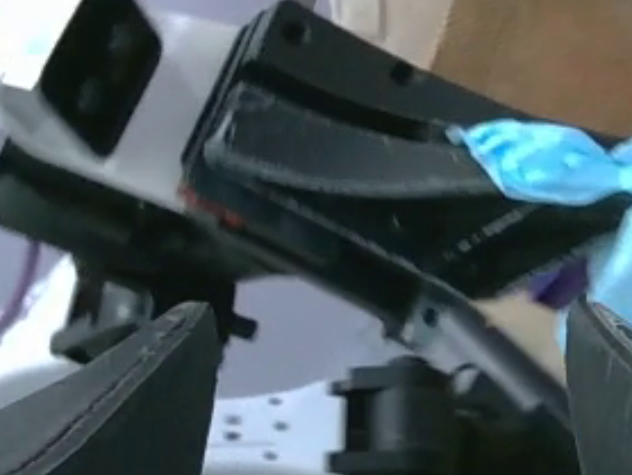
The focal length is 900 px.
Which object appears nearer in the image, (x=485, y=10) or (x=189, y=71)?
(x=189, y=71)

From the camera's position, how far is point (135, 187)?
261 millimetres

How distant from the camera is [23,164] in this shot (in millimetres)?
303

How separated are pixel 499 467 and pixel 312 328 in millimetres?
327

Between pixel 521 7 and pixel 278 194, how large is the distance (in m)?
0.20

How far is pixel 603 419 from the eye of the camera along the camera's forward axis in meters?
0.12

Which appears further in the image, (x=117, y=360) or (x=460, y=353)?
(x=460, y=353)

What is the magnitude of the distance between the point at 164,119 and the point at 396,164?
0.224 ft

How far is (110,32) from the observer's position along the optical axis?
0.23 m

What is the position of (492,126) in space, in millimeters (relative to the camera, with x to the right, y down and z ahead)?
(46, -29, 229)

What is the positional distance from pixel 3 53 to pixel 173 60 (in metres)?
0.05

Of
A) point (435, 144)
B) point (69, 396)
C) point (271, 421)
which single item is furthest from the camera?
point (271, 421)

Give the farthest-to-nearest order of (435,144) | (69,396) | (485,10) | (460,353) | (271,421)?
(460,353), (271,421), (485,10), (435,144), (69,396)

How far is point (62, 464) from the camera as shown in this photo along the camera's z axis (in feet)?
0.28

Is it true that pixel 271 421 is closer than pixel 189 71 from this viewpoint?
No

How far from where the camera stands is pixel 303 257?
0.26 meters

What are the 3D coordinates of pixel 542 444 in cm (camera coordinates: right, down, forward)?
(14.8, 13.5, 57.6)

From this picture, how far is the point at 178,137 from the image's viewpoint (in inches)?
10.17

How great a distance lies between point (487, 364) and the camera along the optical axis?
664 mm

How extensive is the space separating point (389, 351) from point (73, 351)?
1.511 ft

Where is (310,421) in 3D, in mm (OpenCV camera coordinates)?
(-2, 108, 532)

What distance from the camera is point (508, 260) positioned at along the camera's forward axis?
0.854ft

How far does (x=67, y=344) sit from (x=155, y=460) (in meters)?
0.29
